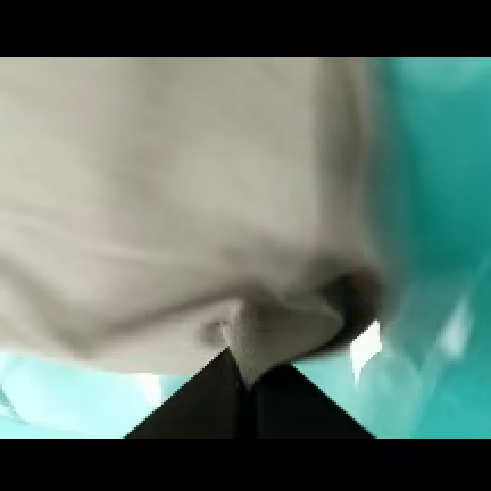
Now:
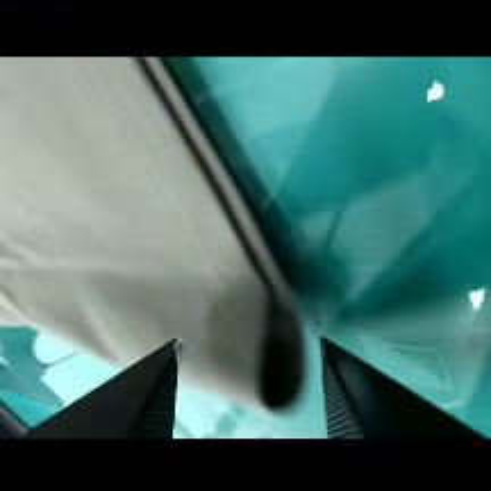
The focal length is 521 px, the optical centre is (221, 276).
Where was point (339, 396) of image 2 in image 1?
on the gripper
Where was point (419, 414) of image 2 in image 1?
on the gripper
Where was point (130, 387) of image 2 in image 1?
on the gripper
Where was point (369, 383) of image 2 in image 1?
on the gripper
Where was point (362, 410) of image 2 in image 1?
on the gripper
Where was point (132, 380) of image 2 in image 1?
on the gripper
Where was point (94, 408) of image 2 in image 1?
on the gripper
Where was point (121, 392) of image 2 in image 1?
on the gripper
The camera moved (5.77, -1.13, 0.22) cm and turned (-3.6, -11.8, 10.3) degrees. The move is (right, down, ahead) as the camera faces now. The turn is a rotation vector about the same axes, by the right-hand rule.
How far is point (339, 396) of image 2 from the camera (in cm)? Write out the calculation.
Same point in image 1: it moves with the camera, so can't triangulate
Depth by eye ≈ 14.7 cm
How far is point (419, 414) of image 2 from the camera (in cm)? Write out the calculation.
Same point in image 1: it moves with the camera, so can't triangulate
Depth by eye ≈ 11.5 cm
